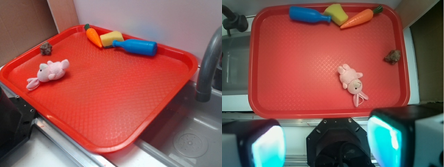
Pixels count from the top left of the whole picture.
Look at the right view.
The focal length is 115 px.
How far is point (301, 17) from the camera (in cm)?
29.8
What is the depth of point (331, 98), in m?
0.303
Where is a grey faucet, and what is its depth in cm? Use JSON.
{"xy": [232, 21], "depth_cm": 28.0}
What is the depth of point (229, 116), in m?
0.304
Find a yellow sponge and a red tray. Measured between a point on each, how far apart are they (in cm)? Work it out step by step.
Yellow sponge: pixel (335, 13), depth ≈ 29.7 cm
Red tray: pixel (291, 69), depth ≈ 30.8 cm
Offset in the image plane ≈ 19.1 cm
Depth offset = 30.8 - 29.7 = 1.1 cm
Distance = sqrt(offset in the image plane^2 + depth offset^2) = sqrt(19.1^2 + 1.1^2) = 19.1 cm
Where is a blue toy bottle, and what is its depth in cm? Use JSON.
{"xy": [308, 14], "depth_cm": 29.3}
